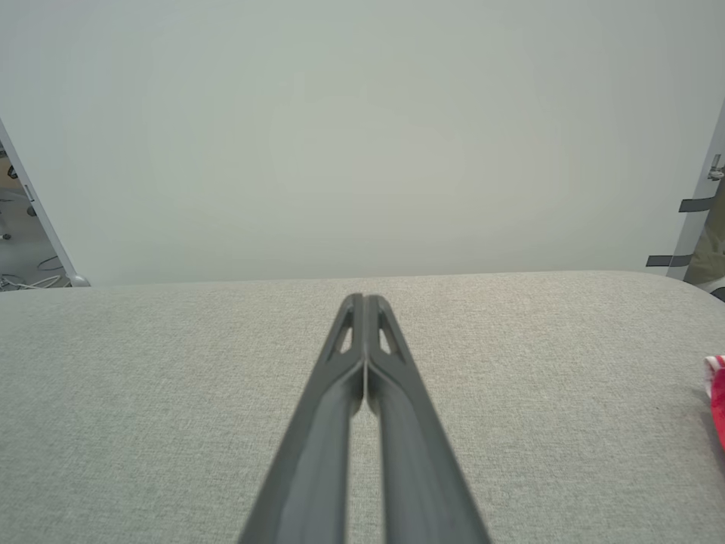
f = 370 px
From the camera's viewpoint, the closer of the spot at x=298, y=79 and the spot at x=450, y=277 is the spot at x=450, y=277.
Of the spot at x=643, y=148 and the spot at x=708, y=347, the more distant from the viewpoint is the spot at x=643, y=148.
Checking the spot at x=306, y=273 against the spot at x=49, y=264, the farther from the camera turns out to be the spot at x=49, y=264.
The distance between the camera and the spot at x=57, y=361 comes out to 0.344 m.
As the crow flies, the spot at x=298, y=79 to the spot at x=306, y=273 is 0.338 m.
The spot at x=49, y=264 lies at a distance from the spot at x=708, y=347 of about 2.107 m.
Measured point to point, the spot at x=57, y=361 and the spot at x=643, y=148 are 0.768 m apart.
